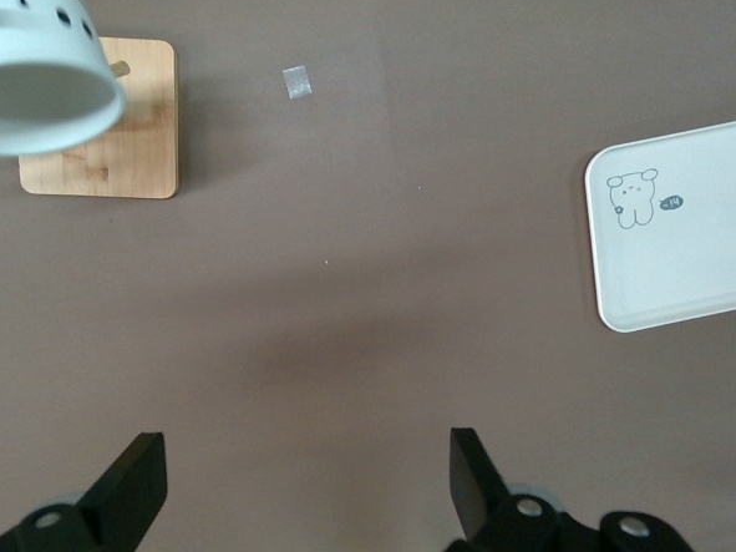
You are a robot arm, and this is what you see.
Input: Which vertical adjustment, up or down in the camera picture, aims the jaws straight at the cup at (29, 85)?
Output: Up.
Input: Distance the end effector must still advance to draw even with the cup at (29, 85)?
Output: 0.107 meters.
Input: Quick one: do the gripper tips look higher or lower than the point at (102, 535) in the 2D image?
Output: Higher.
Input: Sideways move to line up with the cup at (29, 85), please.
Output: Left: 0.158 meters.
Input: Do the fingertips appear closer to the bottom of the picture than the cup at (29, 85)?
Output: Yes.
